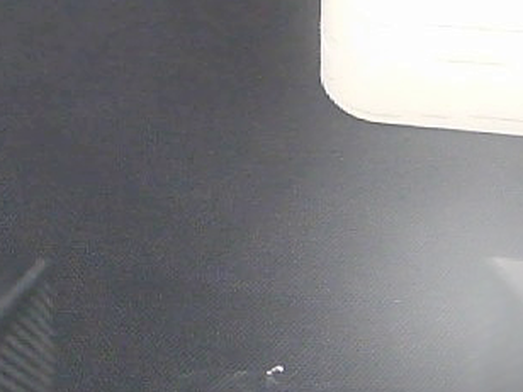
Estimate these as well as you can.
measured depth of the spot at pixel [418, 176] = 42 cm
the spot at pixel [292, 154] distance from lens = 43 cm
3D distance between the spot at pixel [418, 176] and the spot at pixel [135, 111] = 15 cm
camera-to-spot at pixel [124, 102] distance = 44 cm
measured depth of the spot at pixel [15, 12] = 48 cm
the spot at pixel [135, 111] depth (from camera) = 44 cm
